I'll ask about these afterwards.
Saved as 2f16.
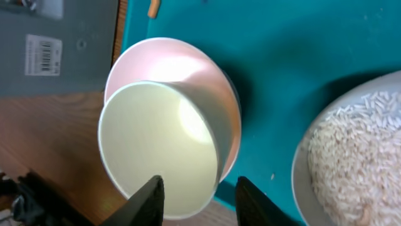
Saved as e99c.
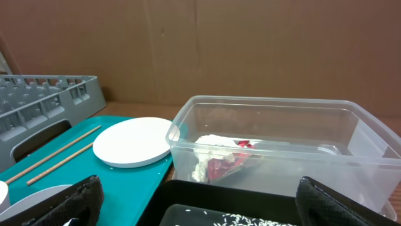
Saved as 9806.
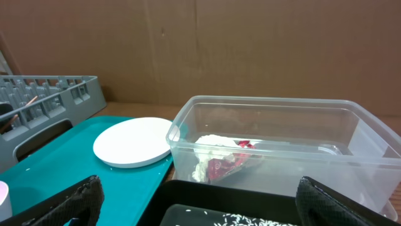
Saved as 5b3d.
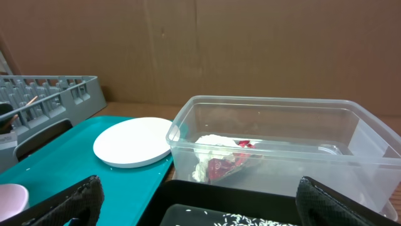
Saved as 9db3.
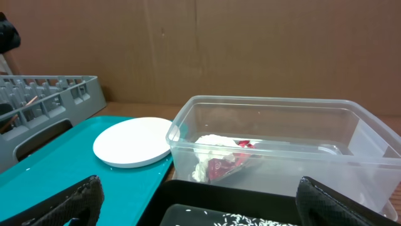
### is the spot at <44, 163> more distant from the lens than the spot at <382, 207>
yes

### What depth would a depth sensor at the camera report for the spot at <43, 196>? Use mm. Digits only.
338

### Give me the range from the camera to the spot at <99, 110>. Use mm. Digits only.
678

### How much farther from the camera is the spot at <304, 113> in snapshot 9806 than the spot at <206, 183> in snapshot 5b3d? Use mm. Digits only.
100

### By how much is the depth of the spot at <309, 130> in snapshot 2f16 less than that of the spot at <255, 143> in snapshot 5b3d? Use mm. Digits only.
294

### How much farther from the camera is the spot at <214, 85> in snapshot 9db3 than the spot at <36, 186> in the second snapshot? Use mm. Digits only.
260

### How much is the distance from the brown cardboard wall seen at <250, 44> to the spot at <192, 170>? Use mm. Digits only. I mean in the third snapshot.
386

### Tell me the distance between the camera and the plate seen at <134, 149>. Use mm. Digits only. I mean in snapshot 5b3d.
438

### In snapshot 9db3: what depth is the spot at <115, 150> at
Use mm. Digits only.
433

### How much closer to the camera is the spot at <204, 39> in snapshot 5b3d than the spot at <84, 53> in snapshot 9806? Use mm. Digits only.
120

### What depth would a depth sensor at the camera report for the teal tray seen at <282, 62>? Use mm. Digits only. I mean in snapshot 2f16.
153

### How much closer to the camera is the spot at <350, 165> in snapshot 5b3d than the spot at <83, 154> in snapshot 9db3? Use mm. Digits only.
199

